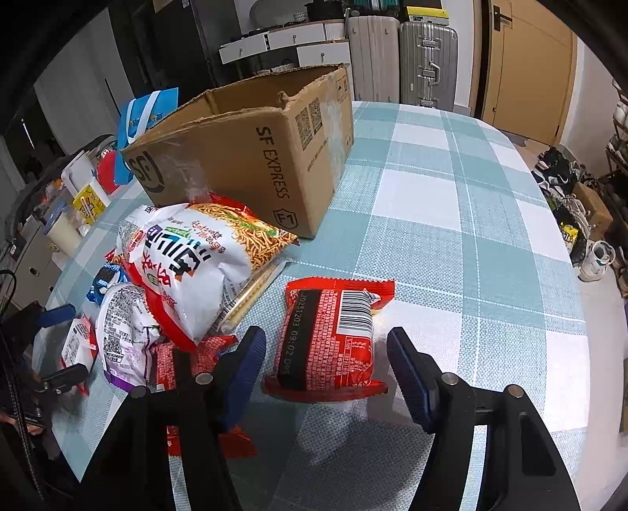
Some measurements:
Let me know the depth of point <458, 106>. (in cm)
173.9 cm

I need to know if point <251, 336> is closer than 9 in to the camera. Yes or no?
yes

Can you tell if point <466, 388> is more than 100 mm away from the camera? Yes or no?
no

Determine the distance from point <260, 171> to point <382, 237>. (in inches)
4.4 in

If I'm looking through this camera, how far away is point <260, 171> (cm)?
15.4 cm

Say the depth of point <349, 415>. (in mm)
125 mm

